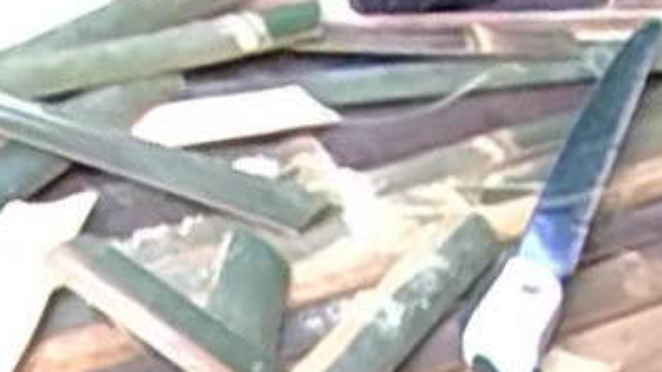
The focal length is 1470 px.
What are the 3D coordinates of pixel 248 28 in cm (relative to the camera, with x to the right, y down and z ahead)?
(-5.5, -10.4, 96.6)

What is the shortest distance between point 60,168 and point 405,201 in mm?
207

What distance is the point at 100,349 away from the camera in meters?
0.785

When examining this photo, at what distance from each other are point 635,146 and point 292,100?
0.218m

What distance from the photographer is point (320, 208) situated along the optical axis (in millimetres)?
879

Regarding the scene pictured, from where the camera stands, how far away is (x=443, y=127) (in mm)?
940

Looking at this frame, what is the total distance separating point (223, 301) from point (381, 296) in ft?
0.285

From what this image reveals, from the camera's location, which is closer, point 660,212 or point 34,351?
point 34,351

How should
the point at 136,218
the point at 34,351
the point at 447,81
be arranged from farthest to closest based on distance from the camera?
1. the point at 447,81
2. the point at 136,218
3. the point at 34,351

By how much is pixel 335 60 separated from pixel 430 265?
0.633 feet

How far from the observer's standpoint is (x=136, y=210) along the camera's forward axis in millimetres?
871

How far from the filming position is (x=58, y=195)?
0.871 meters

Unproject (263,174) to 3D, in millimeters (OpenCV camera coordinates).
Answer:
(-41, -7, 893)

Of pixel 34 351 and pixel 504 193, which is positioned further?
pixel 504 193

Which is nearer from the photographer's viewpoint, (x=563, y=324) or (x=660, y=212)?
(x=563, y=324)

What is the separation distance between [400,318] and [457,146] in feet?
0.568

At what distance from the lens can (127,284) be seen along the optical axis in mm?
773

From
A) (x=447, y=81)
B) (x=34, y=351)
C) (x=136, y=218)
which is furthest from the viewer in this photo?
(x=447, y=81)

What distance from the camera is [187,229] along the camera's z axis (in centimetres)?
86.9

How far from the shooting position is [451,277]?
0.825 meters

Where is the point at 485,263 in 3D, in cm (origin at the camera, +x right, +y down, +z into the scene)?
(8.7, 4.3, 83.6)

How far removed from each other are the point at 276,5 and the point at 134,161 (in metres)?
0.176

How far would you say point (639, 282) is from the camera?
0.850m
